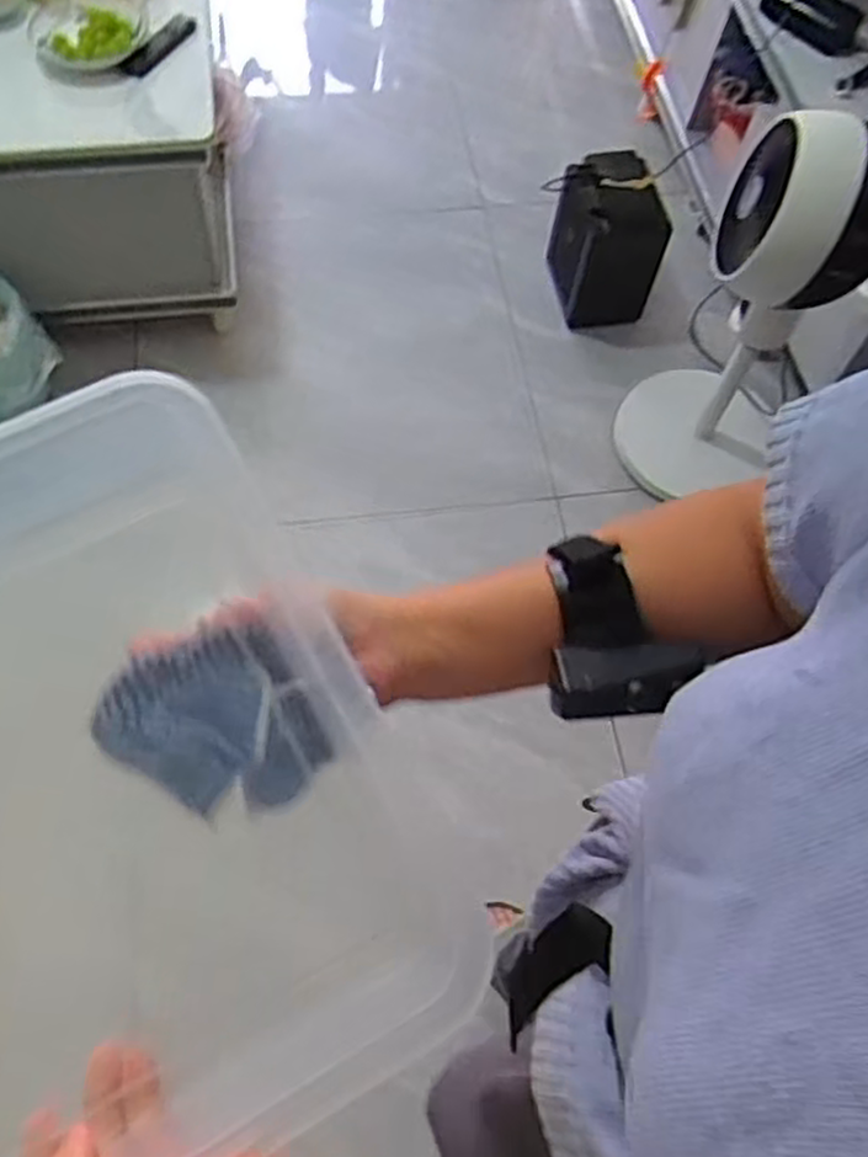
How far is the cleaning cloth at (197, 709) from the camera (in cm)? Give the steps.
Endpoints: (97, 747), (283, 649)
Real size ≈ 10.4 cm
Size in the image = √((283 − 97)² + (747 − 649)²) = 210 px
Focal length ≈ 880 px
Depth = focal length × real size ÷ size in the image = 880 × 10.4 ÷ 210 = 43.6 cm
